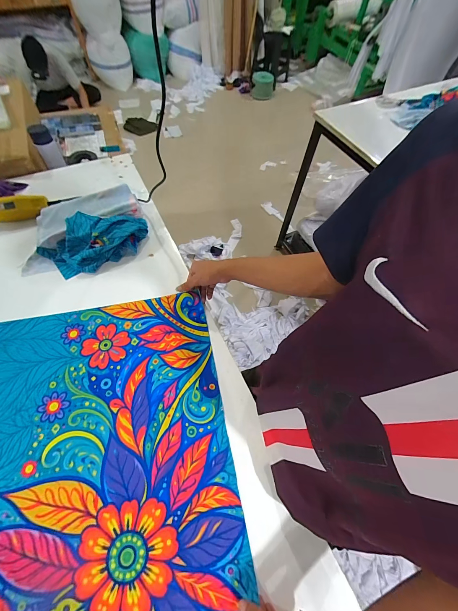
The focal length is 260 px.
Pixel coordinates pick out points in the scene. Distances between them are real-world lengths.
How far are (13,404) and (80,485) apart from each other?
0.724 ft

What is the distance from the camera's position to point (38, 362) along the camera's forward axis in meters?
0.569

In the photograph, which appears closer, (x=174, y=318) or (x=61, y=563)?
(x=61, y=563)

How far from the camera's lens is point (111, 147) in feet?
3.656

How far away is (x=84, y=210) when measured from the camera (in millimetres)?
710

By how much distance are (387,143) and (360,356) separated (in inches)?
57.16

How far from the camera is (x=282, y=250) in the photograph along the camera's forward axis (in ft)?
5.843

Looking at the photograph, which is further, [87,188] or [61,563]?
[87,188]

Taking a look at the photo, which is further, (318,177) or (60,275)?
(318,177)

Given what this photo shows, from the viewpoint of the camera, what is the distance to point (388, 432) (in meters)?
0.222

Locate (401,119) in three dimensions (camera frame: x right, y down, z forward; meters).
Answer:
(0.687, -0.740, 1.036)

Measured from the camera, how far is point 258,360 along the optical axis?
135.9 centimetres

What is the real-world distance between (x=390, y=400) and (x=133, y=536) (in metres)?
0.480

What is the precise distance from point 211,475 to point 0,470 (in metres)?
0.380

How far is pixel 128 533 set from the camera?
0.435 meters

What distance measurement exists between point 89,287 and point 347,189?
1281mm

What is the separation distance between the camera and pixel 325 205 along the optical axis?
1426mm

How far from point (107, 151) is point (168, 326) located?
3.057 feet

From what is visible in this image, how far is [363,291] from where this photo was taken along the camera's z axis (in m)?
0.228

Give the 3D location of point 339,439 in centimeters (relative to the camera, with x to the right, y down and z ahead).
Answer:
(12.0, 14.6, 28.3)

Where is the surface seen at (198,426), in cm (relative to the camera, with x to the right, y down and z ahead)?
(-6.1, 24.4, 52.5)

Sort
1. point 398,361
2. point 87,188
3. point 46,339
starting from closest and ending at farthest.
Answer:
point 398,361 < point 46,339 < point 87,188

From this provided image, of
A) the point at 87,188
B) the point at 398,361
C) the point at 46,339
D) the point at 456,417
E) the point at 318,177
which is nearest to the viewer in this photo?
the point at 456,417
